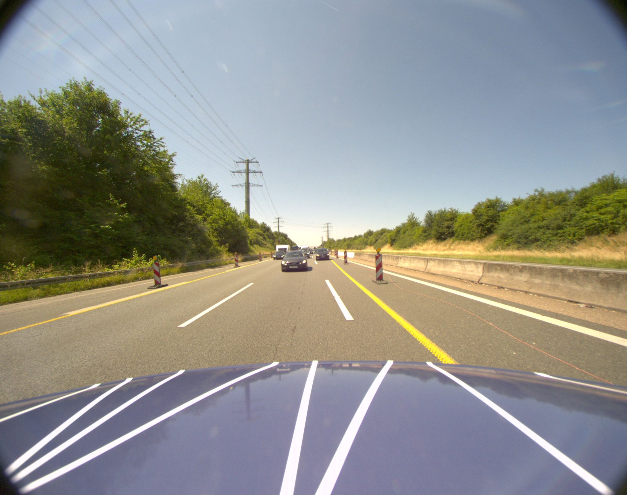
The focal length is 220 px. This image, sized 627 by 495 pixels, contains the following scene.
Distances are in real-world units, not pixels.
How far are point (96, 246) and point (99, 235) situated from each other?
2.70 ft

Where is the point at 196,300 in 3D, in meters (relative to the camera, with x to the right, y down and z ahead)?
(-4.11, 1.87, 7.84)

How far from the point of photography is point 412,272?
1343cm

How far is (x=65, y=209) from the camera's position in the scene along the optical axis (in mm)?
16075

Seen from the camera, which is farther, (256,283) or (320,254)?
(320,254)

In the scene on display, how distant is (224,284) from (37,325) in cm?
622

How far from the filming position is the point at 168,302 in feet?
25.1

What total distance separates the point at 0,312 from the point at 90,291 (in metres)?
3.46

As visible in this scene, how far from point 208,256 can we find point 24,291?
60.1ft

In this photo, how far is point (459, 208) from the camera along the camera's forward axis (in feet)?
165

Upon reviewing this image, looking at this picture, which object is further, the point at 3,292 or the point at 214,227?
the point at 214,227

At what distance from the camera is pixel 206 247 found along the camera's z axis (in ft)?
89.5

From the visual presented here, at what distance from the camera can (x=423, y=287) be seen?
850cm

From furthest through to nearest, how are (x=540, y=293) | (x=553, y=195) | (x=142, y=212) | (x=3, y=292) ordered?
(x=553, y=195), (x=142, y=212), (x=3, y=292), (x=540, y=293)

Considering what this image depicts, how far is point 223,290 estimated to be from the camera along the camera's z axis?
9.80 meters

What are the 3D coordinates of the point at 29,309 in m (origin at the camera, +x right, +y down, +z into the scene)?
(-9.52, 2.09, 7.50)

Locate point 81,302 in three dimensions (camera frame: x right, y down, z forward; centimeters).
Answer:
(-860, 206, 827)

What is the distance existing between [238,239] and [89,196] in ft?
71.0

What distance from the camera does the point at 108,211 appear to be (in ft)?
59.6

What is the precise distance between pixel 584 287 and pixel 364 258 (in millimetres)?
20886

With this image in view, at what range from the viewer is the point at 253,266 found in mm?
23733

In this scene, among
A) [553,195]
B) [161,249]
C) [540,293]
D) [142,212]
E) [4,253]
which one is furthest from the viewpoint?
[553,195]

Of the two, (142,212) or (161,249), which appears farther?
(142,212)
